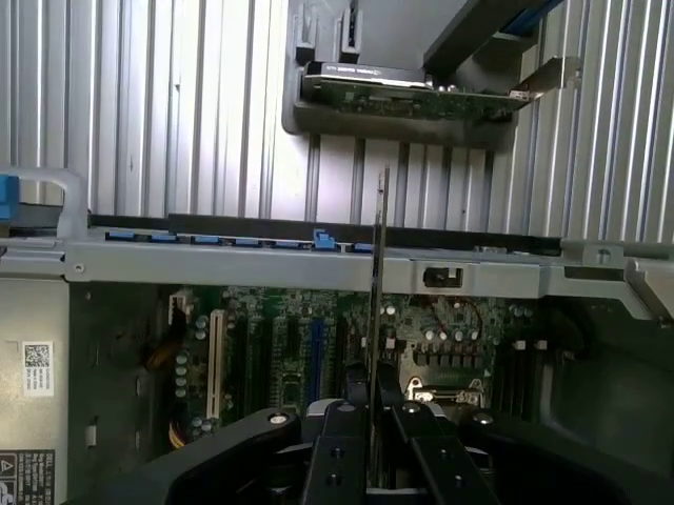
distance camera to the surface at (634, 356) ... 27.4 centimeters
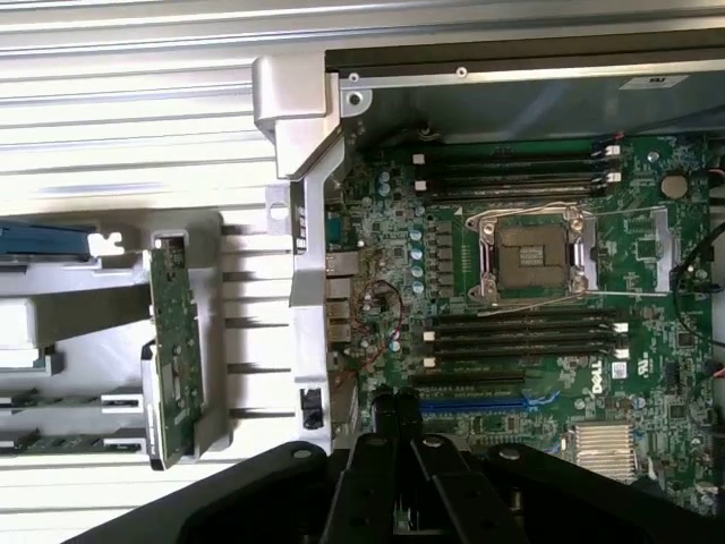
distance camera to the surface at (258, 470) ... 9.3 centimeters
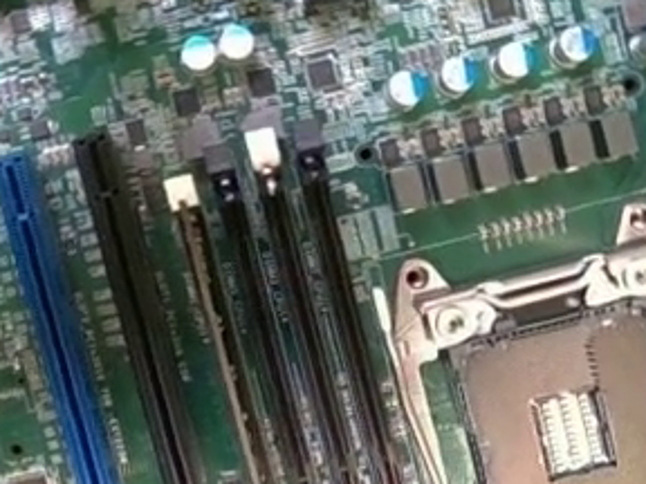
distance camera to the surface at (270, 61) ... 21.7 centimeters
